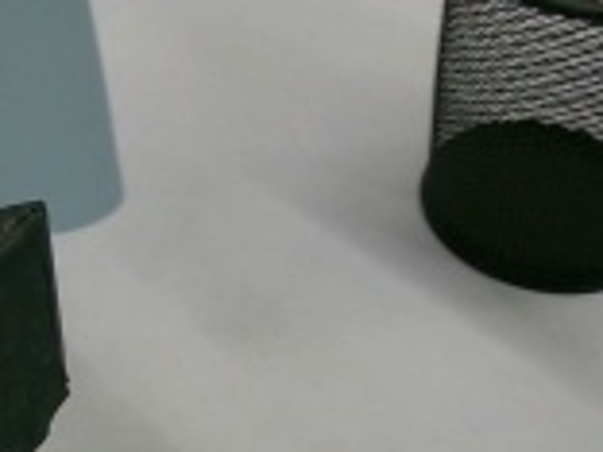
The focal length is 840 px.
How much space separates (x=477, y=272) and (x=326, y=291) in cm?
4.8

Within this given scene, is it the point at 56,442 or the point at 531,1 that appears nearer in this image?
the point at 531,1

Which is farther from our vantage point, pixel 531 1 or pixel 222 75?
pixel 222 75

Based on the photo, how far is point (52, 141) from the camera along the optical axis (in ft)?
0.565

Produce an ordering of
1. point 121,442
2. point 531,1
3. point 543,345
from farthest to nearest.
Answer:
point 543,345 → point 121,442 → point 531,1

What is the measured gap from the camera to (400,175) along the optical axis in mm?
296

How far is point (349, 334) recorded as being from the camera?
24.4cm

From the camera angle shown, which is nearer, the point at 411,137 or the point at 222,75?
the point at 411,137

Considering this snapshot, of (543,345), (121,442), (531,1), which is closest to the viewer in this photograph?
(531,1)

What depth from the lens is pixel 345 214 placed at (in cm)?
28.1

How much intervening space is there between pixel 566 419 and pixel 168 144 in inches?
6.61

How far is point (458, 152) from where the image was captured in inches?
9.68

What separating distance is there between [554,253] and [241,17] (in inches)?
7.72

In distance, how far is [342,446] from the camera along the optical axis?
216 millimetres

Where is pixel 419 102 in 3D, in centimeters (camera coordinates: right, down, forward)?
(4.7, -4.9, 33.0)

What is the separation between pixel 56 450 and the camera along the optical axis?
21.6cm

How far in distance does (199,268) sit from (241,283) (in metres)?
0.015

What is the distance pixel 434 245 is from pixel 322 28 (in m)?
0.143

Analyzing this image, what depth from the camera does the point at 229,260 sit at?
0.264 m

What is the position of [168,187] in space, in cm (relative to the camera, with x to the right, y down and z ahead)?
(-4.5, -1.3, 29.0)

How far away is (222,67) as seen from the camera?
34.8 centimetres

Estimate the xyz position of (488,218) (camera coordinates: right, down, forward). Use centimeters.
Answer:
(5.7, -0.2, 24.9)

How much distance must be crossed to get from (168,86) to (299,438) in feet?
0.559
